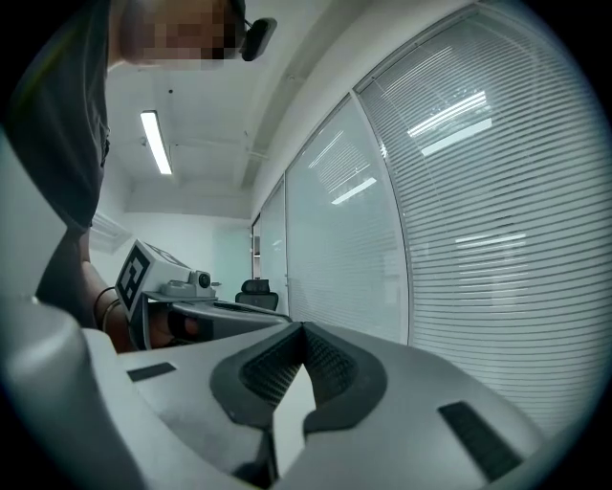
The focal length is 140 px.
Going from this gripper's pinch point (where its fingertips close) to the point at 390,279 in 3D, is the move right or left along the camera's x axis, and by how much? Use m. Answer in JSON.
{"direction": "right", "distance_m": 0.356}

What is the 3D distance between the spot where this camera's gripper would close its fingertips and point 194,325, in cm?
8.5

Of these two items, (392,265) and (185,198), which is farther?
(185,198)

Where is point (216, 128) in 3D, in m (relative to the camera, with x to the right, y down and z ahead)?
(-1.435, -1.936, 1.698)

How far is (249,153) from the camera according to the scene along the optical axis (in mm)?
2262

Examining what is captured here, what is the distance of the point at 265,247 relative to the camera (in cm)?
209.7

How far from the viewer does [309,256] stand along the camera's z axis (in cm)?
107.9

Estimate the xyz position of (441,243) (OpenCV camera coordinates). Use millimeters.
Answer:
(455, -20, 383)

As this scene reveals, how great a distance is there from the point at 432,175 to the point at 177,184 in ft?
13.385

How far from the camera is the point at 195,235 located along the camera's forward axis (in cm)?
260.9

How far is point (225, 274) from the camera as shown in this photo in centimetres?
280.1

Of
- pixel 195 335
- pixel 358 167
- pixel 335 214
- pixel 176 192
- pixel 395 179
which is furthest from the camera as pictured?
pixel 176 192

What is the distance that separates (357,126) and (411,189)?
1.790 ft

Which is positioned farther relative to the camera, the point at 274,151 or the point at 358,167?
the point at 274,151

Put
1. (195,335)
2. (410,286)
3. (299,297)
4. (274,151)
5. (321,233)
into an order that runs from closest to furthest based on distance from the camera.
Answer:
(195,335) → (410,286) → (321,233) → (299,297) → (274,151)

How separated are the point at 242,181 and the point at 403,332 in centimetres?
374.5

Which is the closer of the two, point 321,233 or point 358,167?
point 358,167

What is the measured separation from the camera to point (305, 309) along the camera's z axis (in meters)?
1.097

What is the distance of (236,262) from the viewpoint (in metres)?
2.973

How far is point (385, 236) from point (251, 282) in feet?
4.766

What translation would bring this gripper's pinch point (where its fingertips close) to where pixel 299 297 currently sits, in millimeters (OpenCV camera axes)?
(-47, 346, 1071)

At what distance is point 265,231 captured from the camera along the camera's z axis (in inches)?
85.52

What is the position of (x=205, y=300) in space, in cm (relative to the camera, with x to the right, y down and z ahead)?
(-11.8, 6.0, 14.4)

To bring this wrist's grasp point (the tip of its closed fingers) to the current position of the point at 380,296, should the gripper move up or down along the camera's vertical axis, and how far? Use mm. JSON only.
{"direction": "down", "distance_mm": 152}

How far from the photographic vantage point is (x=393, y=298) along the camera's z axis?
1.726 ft

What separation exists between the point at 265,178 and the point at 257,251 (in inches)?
62.52

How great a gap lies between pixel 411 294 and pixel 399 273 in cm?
9.4
